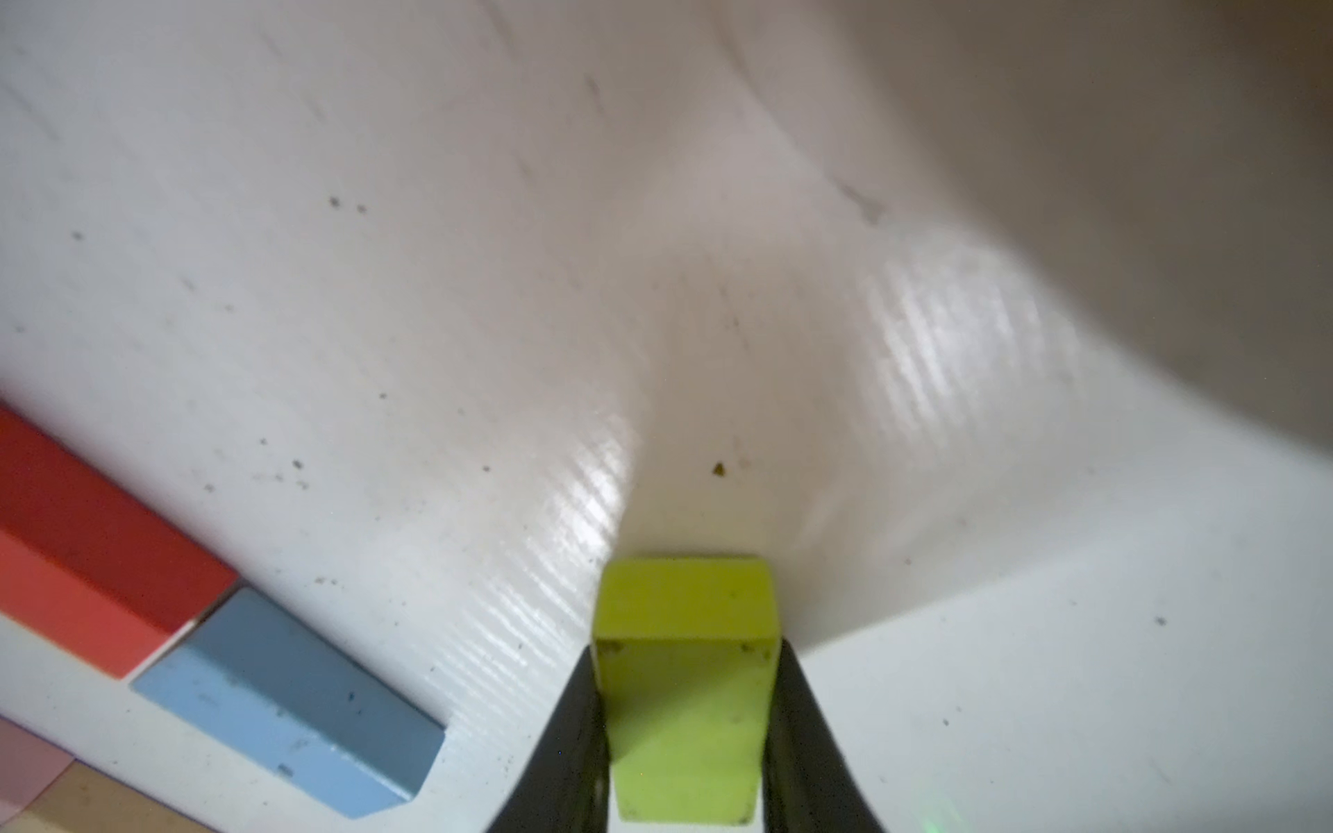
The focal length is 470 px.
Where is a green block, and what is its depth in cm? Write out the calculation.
Position in the image: (687, 632)
Edge pixels: (600, 691), (772, 691)
Size in the image = 772 - 600 = 172 px
Actual size ≈ 2.9 cm
Depth = focal length · actual size / size in the image = 470 · 2.9 / 172 = 7.9 cm
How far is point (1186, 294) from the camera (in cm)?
6.2
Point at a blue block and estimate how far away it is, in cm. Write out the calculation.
Position in the image: (257, 681)
Edge pixels: (188, 636), (424, 777)
Size in the image = √((424 - 188)² + (777 - 636)²) = 275 px
Actual size ≈ 6.1 cm
Depth = focal length · actual size / size in the image = 470 · 6.1 / 275 = 10.4 cm
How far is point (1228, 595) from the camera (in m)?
0.083
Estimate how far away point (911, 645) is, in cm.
9.5
